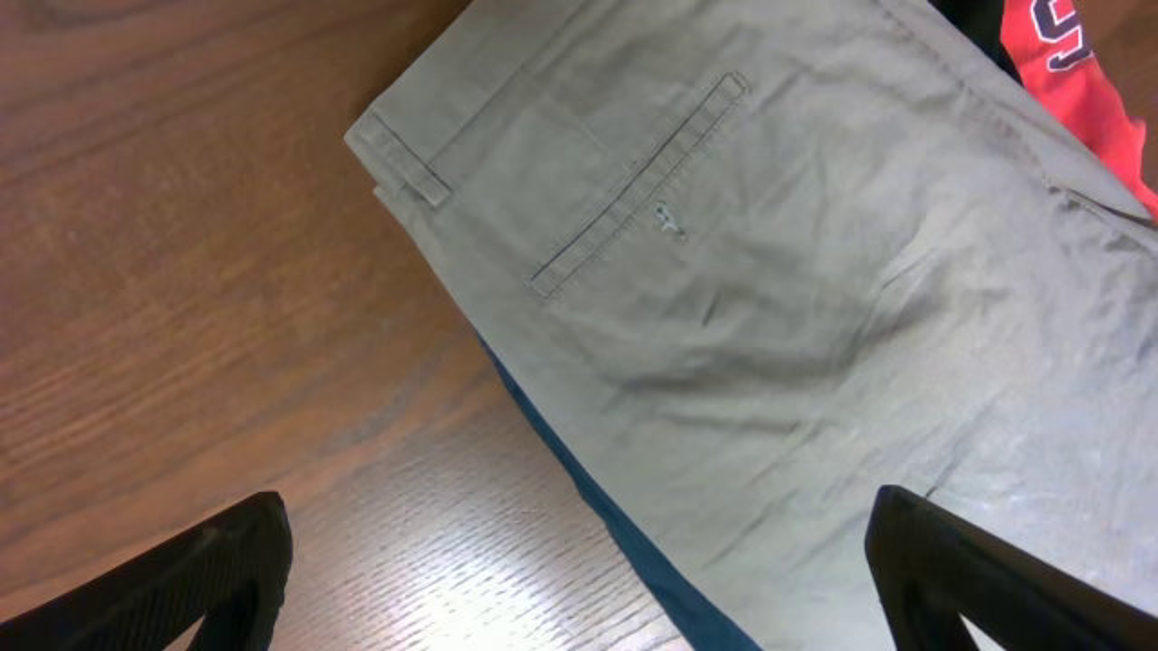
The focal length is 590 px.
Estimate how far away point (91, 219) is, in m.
0.270
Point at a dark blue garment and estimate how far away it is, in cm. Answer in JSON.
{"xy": [648, 563], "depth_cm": 30.3}
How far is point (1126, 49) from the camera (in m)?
0.336
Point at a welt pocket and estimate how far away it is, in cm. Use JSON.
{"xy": [645, 181], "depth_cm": 27.3}
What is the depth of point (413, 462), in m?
0.296
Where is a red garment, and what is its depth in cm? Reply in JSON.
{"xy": [1043, 38], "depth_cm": 31.8}
